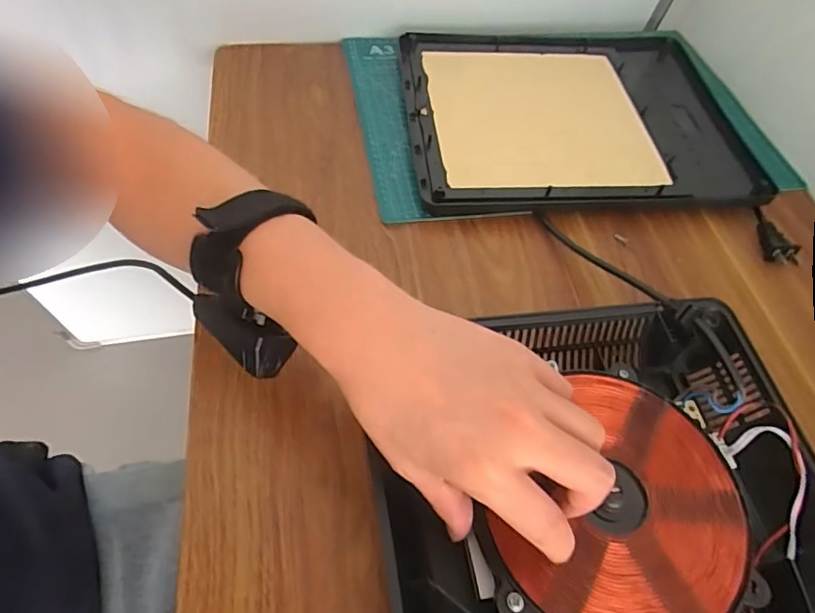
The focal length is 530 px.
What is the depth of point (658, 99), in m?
0.560
